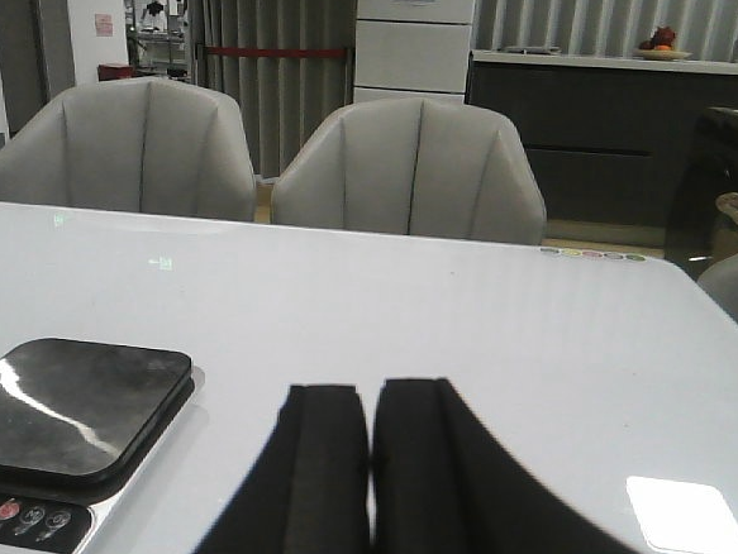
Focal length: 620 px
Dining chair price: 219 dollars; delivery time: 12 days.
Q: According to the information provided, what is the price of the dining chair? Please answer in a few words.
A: 219 dollars
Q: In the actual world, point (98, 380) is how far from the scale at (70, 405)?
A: Between point (98, 380) and the scale at (70, 405), the distance is 31 mm.
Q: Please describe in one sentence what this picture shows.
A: The picture shows a white table with a dark, flat-topped device on its left side, upholstered grey chairs behind it, and a counter and curtains in the background.
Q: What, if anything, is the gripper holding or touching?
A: The gripper does not appear to be holding anything.
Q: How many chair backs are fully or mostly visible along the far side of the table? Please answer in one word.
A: Two
